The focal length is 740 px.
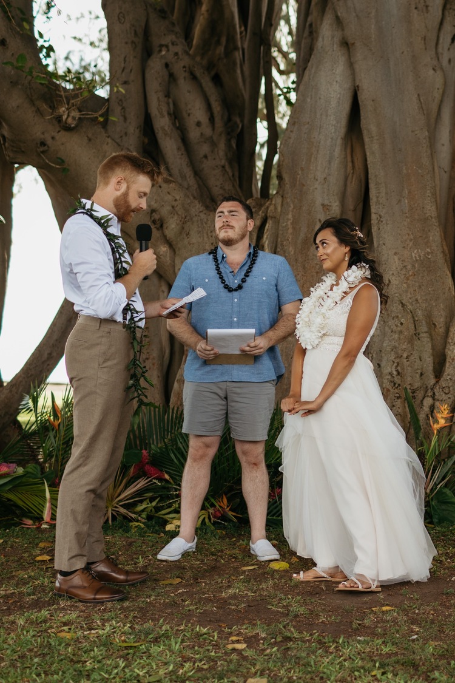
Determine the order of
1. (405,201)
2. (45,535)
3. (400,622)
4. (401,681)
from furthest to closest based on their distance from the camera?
(405,201) > (45,535) > (400,622) > (401,681)

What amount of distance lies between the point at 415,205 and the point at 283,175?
4.36ft

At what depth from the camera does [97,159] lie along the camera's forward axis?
7379mm

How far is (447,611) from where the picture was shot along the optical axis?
12.3 ft

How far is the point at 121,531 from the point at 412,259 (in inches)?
131

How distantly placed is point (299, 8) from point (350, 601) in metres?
6.76

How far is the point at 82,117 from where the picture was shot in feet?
24.3

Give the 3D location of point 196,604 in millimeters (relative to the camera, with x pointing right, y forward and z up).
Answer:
(-160, 3889, -1378)

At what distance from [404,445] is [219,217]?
1.93 m

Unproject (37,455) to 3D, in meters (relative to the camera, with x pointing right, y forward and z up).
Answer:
(-1.70, 6.64, -1.01)

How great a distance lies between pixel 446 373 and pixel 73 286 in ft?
11.6

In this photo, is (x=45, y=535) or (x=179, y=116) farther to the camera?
(x=179, y=116)

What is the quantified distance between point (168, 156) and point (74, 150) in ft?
3.45

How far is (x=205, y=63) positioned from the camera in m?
8.95

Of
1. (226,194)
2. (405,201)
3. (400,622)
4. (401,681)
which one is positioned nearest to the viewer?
(401,681)

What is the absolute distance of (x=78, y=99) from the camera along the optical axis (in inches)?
275

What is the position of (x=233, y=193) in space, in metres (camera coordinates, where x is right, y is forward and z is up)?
(0.06, 7.99, 1.59)

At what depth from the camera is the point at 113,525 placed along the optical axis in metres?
5.70

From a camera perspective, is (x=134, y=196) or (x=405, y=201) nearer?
(x=134, y=196)

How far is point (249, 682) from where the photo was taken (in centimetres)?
288

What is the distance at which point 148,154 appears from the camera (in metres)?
8.29

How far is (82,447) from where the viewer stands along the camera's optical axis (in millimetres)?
3826
